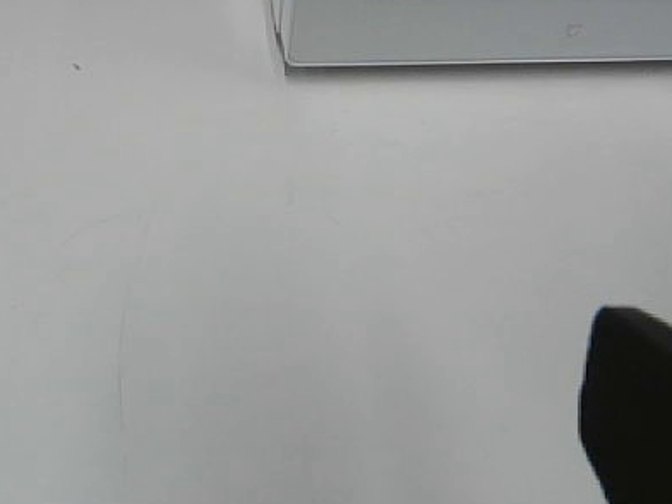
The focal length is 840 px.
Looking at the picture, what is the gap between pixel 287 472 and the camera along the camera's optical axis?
379mm

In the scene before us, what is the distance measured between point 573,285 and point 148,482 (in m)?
0.242

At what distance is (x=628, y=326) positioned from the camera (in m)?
0.116

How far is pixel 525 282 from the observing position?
18.14 inches

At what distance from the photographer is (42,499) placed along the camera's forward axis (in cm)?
35.7

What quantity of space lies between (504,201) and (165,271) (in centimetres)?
19.7

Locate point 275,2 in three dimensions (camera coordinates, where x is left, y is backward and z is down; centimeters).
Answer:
(3.9, -53.4, -15.9)

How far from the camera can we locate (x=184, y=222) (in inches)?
17.97

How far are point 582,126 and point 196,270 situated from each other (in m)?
0.260

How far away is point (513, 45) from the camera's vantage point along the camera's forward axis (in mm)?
539

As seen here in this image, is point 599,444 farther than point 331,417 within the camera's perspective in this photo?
No

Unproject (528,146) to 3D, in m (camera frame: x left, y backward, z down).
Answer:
(-0.115, -0.523, -0.064)

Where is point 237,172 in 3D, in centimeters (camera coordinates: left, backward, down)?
(5.7, -48.3, -4.6)

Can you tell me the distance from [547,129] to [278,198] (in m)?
0.178

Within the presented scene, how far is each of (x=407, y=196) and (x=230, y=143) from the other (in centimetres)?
10.8

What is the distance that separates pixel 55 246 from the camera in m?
0.436

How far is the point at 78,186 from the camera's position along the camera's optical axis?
0.463 meters

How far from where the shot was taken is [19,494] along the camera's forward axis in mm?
357

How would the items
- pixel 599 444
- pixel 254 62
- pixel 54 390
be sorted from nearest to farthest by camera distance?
pixel 599 444 → pixel 54 390 → pixel 254 62

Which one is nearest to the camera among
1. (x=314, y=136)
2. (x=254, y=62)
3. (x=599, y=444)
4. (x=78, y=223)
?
(x=599, y=444)

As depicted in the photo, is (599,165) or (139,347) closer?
(139,347)

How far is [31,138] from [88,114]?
0.037 metres

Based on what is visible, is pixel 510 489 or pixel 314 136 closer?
pixel 510 489
